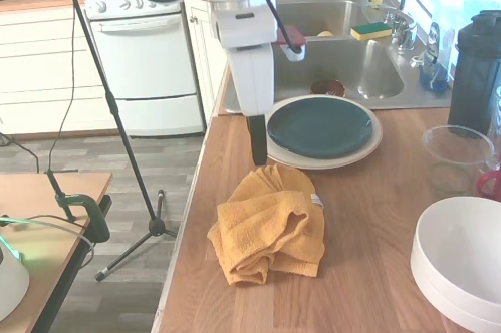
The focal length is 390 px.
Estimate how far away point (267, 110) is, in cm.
45.4
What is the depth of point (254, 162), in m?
0.538
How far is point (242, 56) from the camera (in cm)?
43.9
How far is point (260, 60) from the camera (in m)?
0.437
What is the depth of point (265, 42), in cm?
43.4
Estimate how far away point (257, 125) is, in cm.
50.4
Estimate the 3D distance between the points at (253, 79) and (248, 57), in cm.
2.5
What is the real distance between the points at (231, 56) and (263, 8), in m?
0.076
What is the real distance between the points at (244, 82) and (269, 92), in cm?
3.1
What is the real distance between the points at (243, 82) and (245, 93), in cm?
1.3
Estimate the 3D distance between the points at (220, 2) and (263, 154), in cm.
20.7
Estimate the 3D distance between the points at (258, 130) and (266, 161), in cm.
5.5
